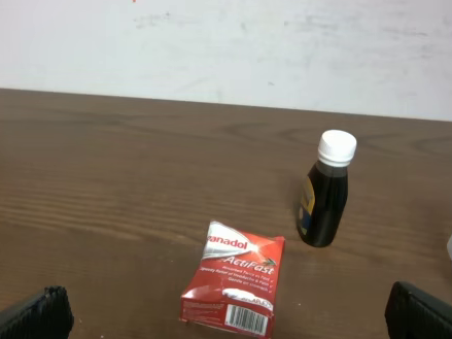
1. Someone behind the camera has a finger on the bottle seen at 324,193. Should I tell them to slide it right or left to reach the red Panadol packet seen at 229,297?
left
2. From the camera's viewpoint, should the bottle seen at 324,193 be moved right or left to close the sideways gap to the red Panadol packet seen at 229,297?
left
